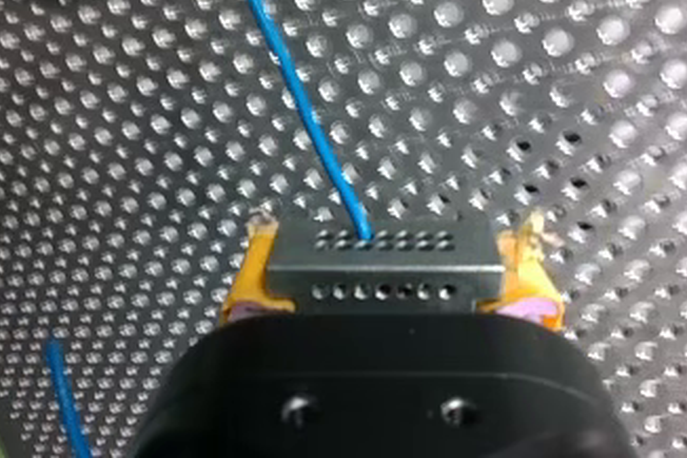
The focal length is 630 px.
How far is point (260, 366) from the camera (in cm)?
8.1
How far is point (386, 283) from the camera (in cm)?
11.7
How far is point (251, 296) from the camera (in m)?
0.12
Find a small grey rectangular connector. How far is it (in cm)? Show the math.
Location: (424, 269)
Endpoints: (268, 263), (502, 263)
Size in pixels = 502 - 268 = 234 px
True size ≈ 4.3 cm
Distance from the camera = focal length * true size / size in pixels = 630 * 4.3 / 234 = 11.6 cm
